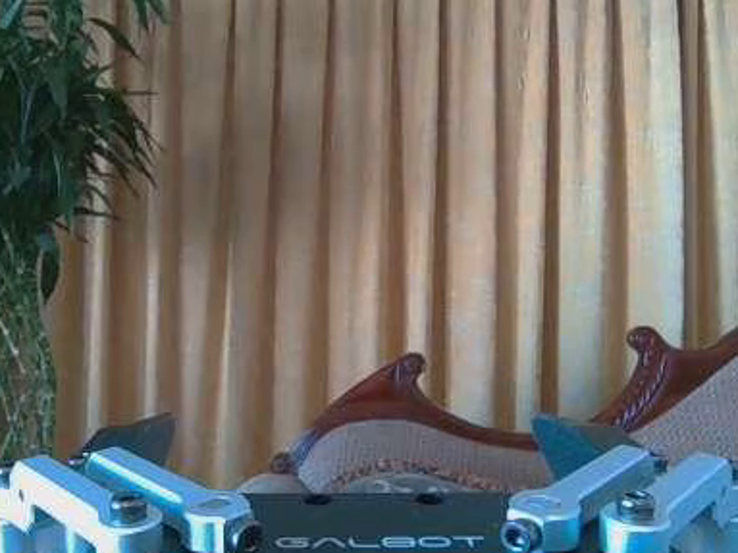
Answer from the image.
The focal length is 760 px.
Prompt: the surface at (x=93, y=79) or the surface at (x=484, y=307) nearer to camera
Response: the surface at (x=93, y=79)

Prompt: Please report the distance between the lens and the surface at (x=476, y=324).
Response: 7.9 feet

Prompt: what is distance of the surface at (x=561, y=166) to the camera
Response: 7.9 feet

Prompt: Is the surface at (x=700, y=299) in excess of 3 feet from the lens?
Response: yes

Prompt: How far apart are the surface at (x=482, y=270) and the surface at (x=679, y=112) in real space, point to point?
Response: 2.5 feet

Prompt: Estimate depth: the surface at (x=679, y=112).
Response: 7.7 feet

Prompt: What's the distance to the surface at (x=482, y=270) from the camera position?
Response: 7.9 feet

